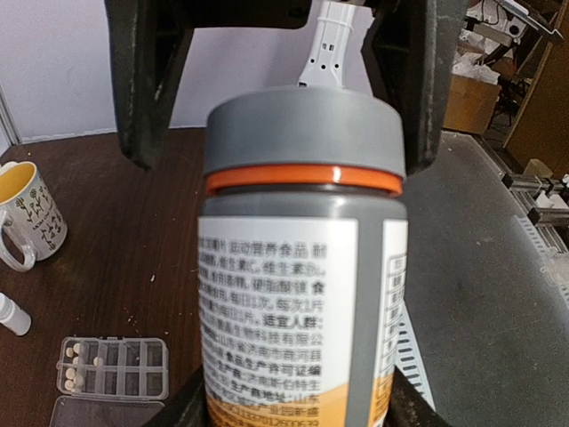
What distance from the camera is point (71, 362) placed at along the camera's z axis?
246mm

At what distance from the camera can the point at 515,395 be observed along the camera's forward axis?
0.261m

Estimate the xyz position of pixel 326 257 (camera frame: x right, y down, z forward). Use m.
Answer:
(0.006, 0.006, 0.051)

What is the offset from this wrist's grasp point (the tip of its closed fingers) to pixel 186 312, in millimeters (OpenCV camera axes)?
(-123, 50, 224)

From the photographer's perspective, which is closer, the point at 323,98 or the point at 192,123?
the point at 323,98

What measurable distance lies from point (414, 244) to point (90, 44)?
0.740 meters

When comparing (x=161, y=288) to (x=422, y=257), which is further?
(x=422, y=257)

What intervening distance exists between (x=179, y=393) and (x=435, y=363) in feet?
1.056

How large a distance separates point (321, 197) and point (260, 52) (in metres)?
0.606

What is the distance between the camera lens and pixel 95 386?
0.238m

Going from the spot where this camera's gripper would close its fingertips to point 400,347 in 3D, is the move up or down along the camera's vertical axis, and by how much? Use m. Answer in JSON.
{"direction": "down", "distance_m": 0.090}

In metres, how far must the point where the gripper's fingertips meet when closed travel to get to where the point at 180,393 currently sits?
0.040

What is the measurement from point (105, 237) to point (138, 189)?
10.8 cm

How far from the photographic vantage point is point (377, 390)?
57 millimetres

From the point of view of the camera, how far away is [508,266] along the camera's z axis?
0.405 metres

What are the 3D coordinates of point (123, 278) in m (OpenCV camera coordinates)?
(-0.215, 0.071, 0.334)

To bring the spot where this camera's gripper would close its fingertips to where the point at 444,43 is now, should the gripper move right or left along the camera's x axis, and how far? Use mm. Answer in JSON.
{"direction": "right", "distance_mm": 39}

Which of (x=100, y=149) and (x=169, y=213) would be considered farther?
(x=100, y=149)

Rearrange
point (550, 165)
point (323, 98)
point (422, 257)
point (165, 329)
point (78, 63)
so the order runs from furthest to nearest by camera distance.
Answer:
1. point (550, 165)
2. point (78, 63)
3. point (422, 257)
4. point (165, 329)
5. point (323, 98)

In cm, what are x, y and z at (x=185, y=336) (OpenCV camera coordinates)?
(-11.7, 12.4, 29.7)

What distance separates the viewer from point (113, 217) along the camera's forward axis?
0.399 metres

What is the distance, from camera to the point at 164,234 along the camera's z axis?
15.35 inches

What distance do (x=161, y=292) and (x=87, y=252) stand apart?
139 mm

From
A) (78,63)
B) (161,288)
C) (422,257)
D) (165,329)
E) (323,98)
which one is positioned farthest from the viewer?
(78,63)

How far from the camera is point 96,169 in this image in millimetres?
472

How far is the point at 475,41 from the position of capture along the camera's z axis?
1.797 ft

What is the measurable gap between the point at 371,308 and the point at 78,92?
0.768 metres
